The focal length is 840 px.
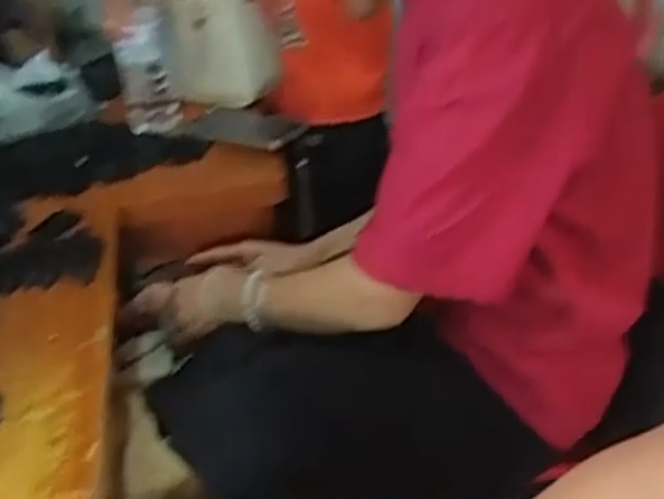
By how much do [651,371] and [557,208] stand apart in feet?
0.759

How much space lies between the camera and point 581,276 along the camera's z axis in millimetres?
707

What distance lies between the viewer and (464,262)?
0.673 meters

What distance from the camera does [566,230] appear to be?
0.678 meters

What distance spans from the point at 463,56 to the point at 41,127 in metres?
0.706

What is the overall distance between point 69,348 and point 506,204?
0.397 meters

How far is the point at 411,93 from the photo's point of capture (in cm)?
61.7

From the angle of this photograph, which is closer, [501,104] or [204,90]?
[501,104]

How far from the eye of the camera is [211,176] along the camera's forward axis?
1.004m

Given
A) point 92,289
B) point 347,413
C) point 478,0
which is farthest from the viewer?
point 92,289

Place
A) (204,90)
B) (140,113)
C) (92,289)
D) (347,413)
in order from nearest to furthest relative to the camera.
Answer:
(347,413)
(92,289)
(140,113)
(204,90)

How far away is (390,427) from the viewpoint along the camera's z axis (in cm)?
68.8

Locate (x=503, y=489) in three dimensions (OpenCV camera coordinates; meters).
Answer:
(0.161, 0.225, 0.792)

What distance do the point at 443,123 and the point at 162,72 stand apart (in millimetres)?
659

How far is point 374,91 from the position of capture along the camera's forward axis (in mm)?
1389

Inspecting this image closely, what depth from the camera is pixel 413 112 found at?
625mm

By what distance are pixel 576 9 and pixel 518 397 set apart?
0.333 metres

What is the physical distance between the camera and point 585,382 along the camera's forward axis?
76.3 cm

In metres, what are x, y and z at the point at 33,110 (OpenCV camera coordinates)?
(-0.396, -0.184, 1.105)

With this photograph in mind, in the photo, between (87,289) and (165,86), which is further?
(165,86)

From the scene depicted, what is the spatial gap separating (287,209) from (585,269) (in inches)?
16.15

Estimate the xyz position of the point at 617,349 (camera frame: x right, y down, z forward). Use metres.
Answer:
(0.257, 0.090, 0.761)

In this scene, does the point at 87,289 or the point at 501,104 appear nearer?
the point at 501,104
